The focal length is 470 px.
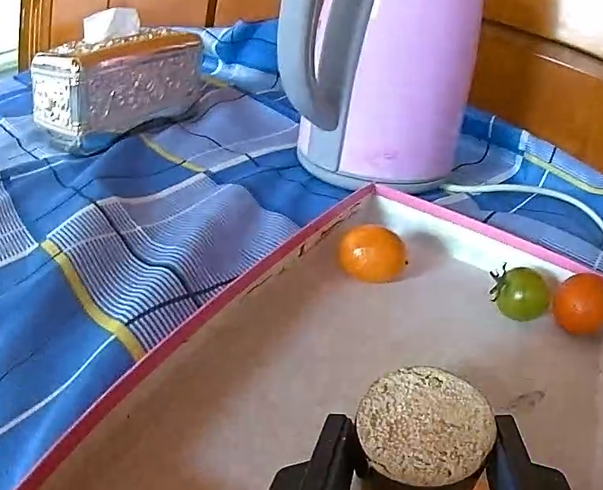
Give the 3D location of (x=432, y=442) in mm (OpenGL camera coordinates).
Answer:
(28, -44, -95)

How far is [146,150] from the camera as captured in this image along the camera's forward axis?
1.415ft

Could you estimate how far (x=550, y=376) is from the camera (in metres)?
0.215

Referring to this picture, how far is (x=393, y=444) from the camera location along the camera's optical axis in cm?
9.5

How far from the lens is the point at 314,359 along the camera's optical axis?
21.4 cm

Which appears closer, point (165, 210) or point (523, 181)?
point (165, 210)

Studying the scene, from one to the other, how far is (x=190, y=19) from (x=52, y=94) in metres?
0.438

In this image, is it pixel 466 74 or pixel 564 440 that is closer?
pixel 564 440

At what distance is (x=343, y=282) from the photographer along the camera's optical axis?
0.873 ft

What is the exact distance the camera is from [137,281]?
0.253m

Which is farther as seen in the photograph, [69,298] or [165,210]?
[165,210]

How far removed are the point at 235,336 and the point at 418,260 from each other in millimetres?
139

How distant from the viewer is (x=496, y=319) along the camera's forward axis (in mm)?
252

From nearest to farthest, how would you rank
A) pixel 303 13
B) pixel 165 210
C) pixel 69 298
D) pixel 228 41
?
pixel 69 298
pixel 303 13
pixel 165 210
pixel 228 41

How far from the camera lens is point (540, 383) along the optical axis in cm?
20.9

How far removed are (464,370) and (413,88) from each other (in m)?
0.219

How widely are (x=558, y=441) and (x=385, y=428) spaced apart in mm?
136

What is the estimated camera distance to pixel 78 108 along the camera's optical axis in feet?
1.286

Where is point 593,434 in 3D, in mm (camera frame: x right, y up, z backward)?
(139, -91, -180)

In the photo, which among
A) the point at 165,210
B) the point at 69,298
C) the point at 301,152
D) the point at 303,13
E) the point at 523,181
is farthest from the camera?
the point at 523,181

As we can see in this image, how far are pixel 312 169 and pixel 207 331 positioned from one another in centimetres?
22.6

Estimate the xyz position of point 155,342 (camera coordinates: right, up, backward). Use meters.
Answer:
(-0.070, -0.043, -0.208)

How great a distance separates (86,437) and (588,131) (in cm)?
52.4
